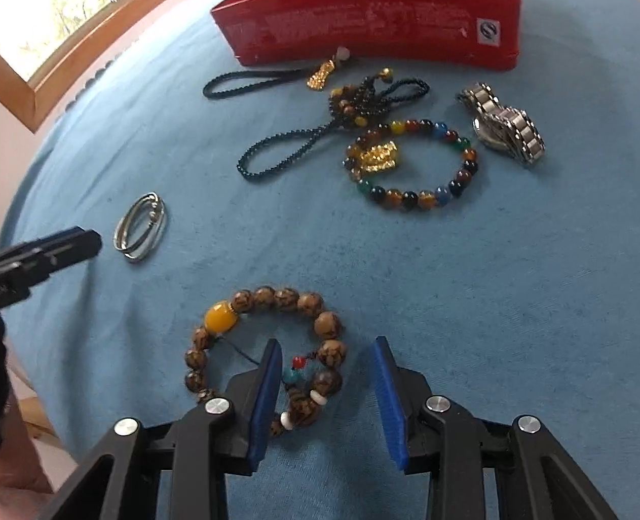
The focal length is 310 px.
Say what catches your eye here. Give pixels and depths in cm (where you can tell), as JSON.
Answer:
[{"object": "steel watch", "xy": [502, 129], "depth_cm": 12.9}, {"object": "multicolour bead bracelet", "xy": [417, 164]}, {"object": "gold charm", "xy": [320, 77], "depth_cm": 19.5}, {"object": "yellow bead", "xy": [221, 318], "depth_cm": 13.9}, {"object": "red tin box", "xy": [376, 23], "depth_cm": 16.9}, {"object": "dark bead string", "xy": [317, 133]}]

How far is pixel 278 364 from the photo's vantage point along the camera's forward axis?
0.105 m

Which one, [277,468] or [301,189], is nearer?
[277,468]

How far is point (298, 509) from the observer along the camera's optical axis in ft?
0.337

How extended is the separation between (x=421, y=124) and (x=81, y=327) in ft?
0.896

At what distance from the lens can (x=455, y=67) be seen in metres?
0.171

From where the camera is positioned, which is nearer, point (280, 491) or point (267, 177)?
point (280, 491)

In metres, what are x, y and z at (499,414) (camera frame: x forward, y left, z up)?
(0.096, -0.070, -0.060)

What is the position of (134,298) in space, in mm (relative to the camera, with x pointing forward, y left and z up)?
(175, 120, -24)

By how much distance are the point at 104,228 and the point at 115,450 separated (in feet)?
0.740

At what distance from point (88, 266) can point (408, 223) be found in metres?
0.245

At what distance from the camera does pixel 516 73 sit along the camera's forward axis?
15.6cm

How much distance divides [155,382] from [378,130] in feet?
0.613

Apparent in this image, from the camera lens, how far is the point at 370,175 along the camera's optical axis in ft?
0.507

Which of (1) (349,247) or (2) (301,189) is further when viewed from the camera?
(2) (301,189)

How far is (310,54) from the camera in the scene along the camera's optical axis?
0.216m

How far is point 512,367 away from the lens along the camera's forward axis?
10.1cm

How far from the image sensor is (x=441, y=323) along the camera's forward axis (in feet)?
0.386
